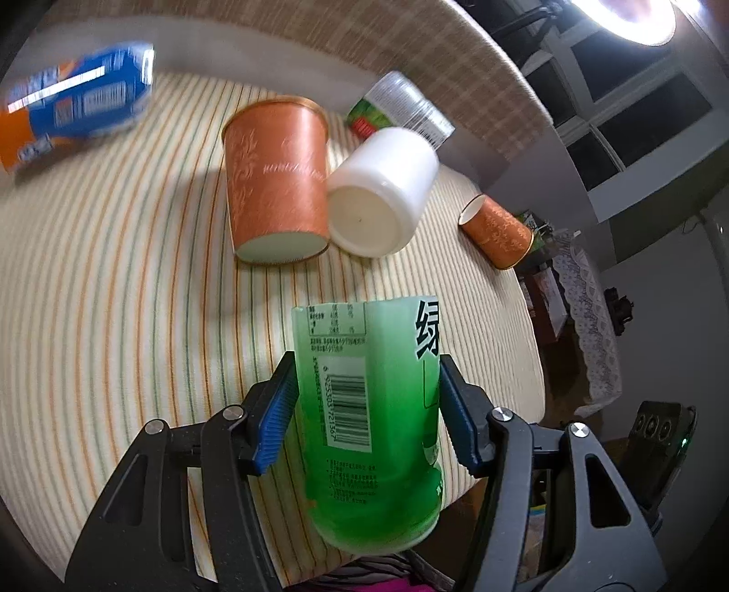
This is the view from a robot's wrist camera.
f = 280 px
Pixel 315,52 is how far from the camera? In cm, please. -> 21.0 centimetres
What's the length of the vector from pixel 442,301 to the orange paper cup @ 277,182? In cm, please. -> 18.5 centimetres
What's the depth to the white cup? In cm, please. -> 15.5 centimetres
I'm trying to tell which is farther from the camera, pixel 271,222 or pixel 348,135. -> pixel 348,135
